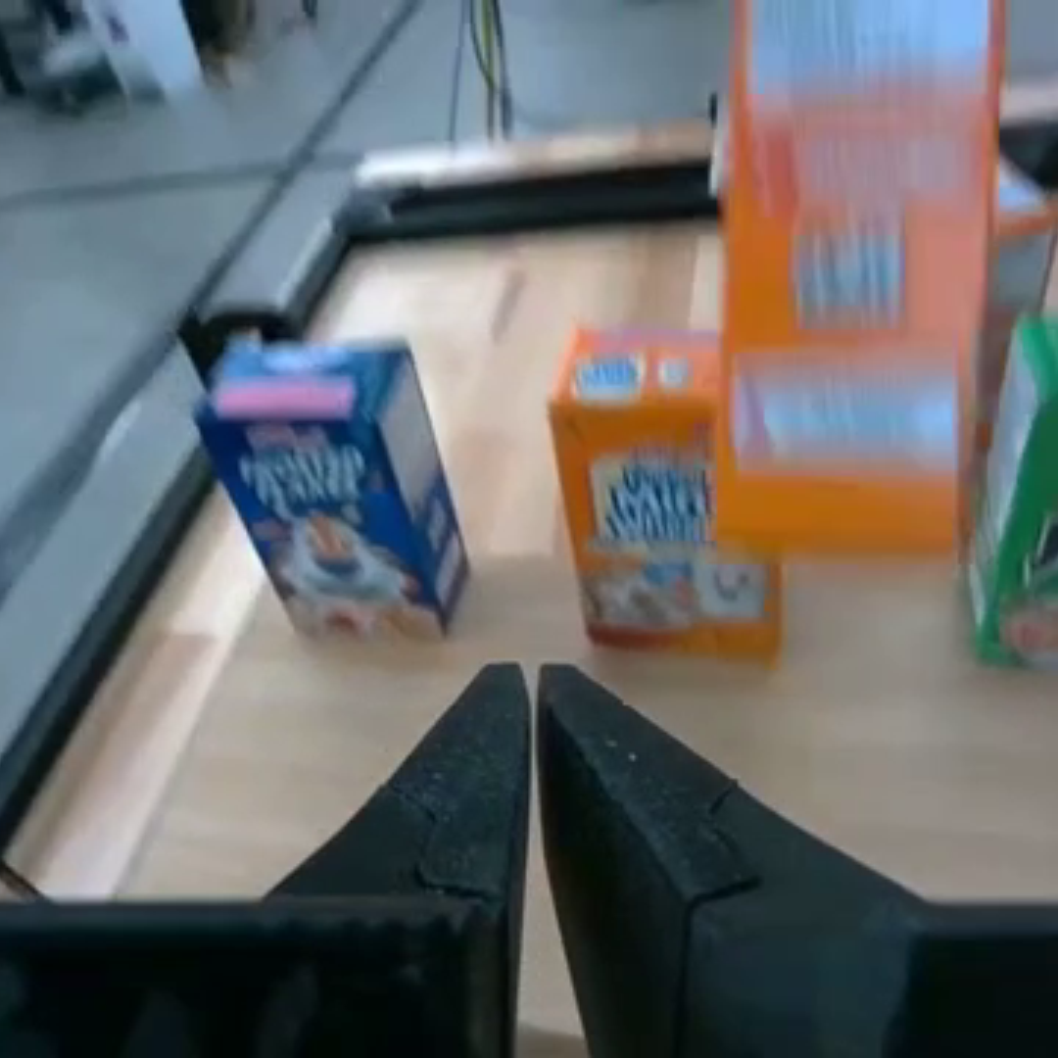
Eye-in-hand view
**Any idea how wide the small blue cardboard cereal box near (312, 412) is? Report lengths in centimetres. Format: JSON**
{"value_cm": 8.0}

